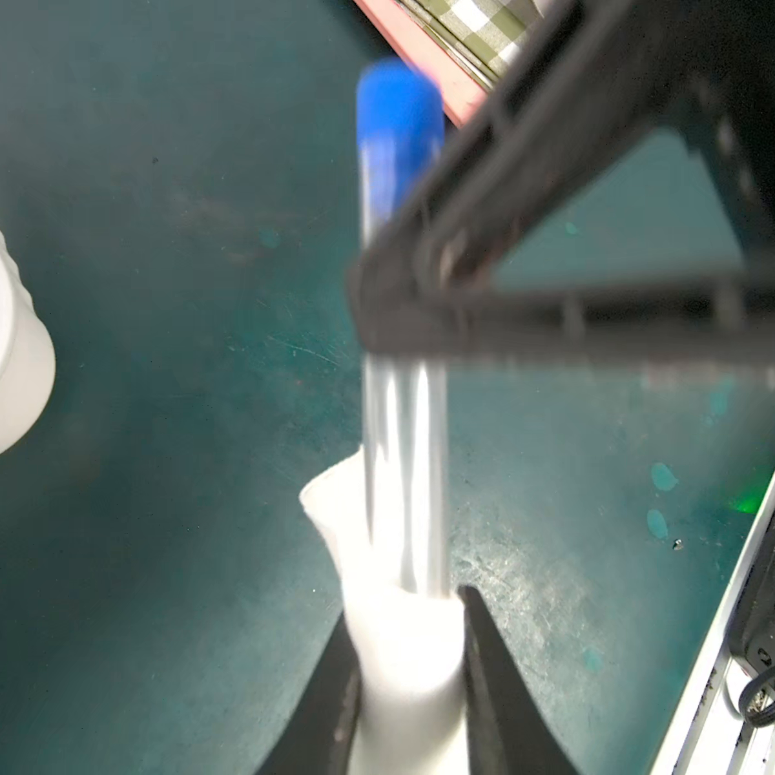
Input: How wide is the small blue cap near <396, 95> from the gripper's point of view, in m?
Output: 0.014 meters
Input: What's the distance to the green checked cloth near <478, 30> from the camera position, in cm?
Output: 33.0 centimeters
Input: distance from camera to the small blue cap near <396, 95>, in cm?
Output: 7.1 centimeters
